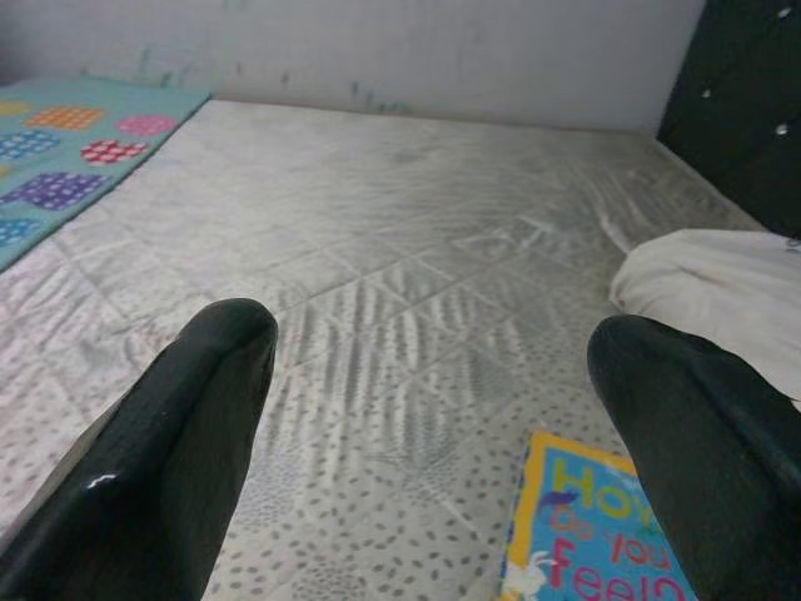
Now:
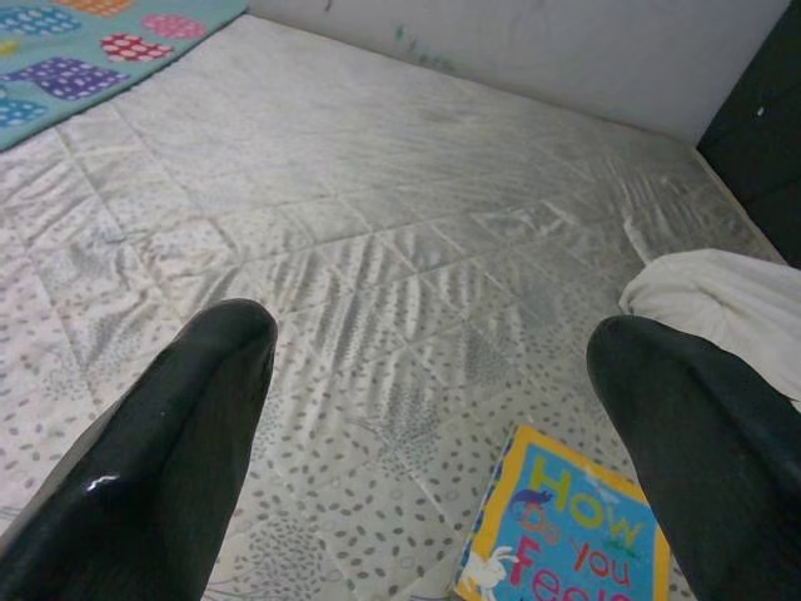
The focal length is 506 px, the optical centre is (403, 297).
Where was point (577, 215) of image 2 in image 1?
[554, 223]
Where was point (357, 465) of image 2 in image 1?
[383, 498]
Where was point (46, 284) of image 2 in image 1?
[63, 383]
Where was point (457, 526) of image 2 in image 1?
[490, 540]
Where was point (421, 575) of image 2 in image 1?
[463, 594]
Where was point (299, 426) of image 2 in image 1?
[322, 471]
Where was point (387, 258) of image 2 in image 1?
[379, 298]
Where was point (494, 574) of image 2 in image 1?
[535, 580]
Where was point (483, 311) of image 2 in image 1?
[480, 330]
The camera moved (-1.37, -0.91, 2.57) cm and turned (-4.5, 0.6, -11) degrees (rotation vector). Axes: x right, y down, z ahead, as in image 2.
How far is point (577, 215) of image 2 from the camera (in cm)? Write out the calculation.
Same point in image 1: (554, 223)
Lens distortion: small
With the camera's turn undone = (554, 223) rotated by (4.5, -0.6, 11) degrees = (565, 213)
Shift in x = 565 − 577 = -12 px
Pixels from centre = 565 − 403 = 162 px
Depth = (focal length × move right − pixels from centre × move ahead) ÷ shift = (506 × (-1.37) − 162 × 2.57) ÷ (-12) = (-693.22 − 416.34) ÷ (-12) = -1109.56 ÷ (-12) = 92.5 cm
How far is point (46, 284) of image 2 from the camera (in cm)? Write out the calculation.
Same point in image 1: (63, 383)
Lens distortion: small
With the camera's turn undone = (63, 383) rotated by (4.5, -0.6, 11) degrees = (51, 276)
Shift in y = 276 − 284 = -8 px, too small to triangulate
Depth by eye ≈ 53.6 cm
